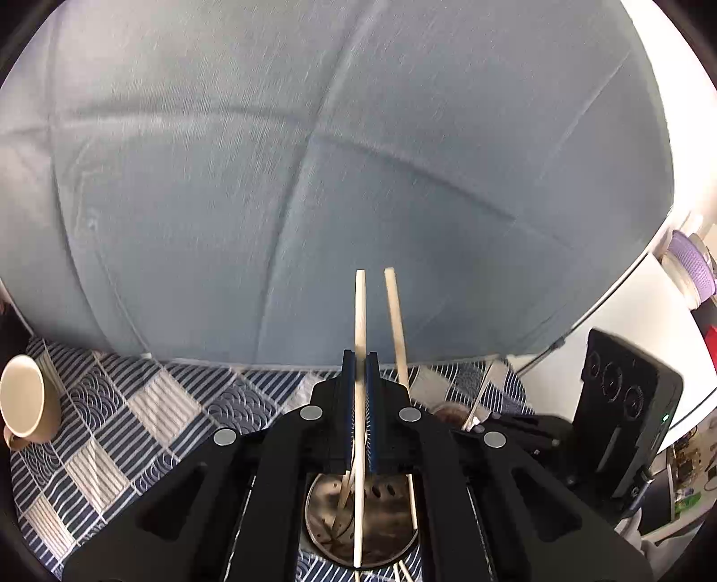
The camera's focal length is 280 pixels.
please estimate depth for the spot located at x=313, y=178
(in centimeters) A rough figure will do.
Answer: ~16 centimeters
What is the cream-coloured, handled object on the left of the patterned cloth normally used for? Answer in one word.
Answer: Drinking
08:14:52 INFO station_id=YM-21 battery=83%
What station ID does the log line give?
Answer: The log line gives the station ID as YM-21.
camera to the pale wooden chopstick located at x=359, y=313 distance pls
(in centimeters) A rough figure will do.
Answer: ~13 centimeters
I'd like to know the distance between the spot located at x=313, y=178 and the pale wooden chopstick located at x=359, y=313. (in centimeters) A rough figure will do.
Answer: ~9 centimeters
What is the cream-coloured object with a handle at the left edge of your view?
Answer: It is a mug.
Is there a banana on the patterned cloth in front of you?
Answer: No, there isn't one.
